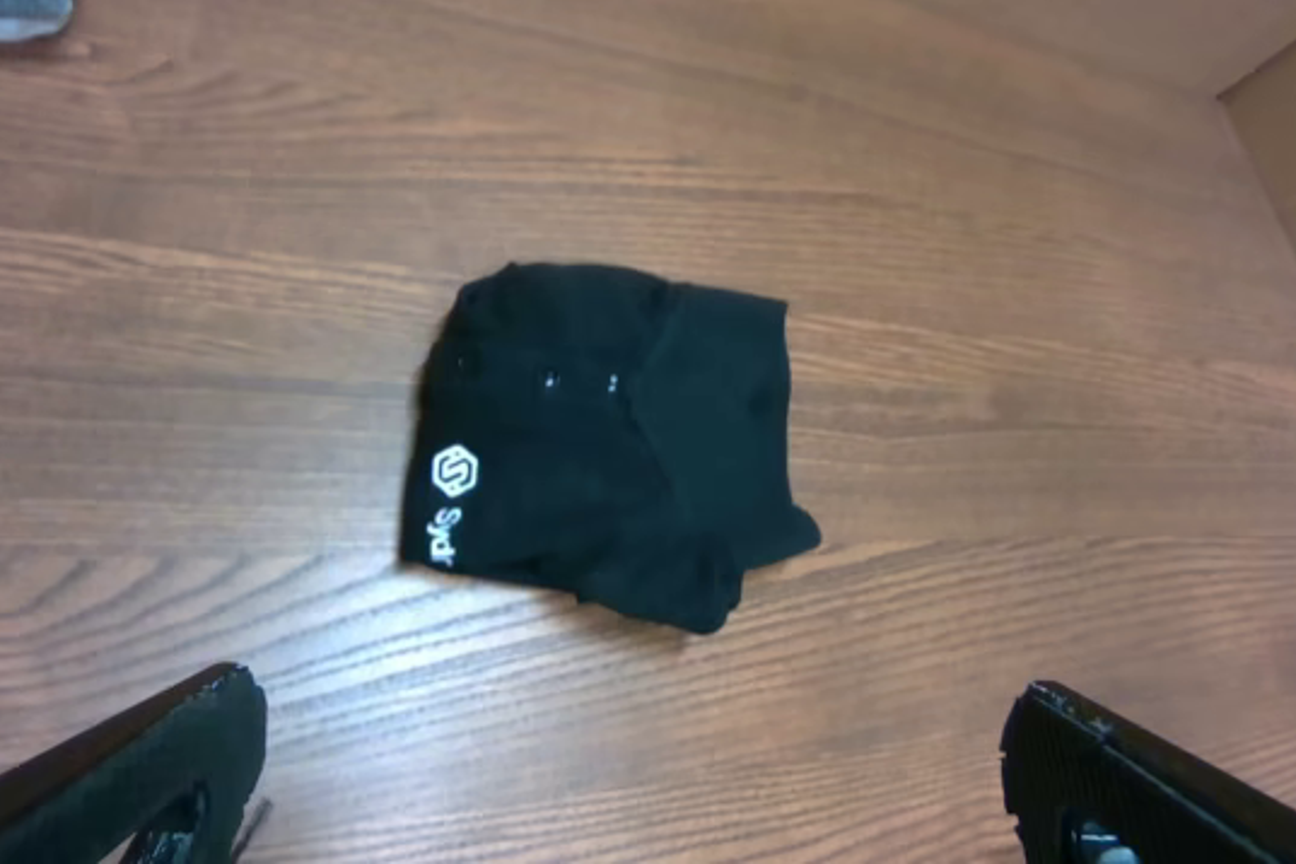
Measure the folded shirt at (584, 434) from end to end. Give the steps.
True size ≈ 20.7 cm
Endpoints: (416, 400), (787, 477)
Size in pixels = √((787 − 416)² + (477 − 400)²) = 379 px
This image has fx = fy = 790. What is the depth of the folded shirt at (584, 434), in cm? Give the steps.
Depth = focal length × true size ÷ size in pixels = 790 × 20.7 ÷ 379 = 43.1 cm
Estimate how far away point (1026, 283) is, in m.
0.67
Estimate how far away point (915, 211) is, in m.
0.64
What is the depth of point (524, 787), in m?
0.37
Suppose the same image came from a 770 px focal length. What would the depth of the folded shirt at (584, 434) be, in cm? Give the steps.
Depth = focal length × true size ÷ size in pixels = 770 × 20.7 ÷ 379 = 42.1 cm
